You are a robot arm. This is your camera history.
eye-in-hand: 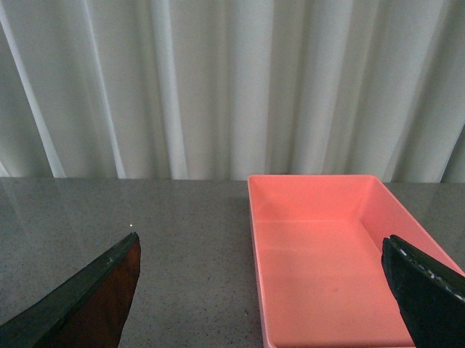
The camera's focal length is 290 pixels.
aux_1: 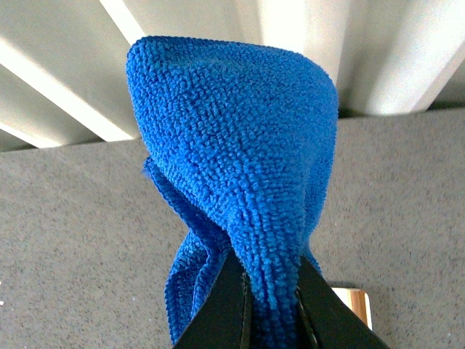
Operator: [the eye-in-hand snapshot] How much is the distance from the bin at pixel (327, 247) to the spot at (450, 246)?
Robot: My estimate is 228 millimeters.
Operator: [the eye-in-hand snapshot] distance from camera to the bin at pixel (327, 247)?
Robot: That's 516 millimeters.
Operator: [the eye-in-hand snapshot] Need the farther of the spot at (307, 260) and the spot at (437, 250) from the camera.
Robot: Farther: the spot at (307, 260)
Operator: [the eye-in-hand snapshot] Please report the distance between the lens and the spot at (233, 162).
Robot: It's about 735 millimeters away.
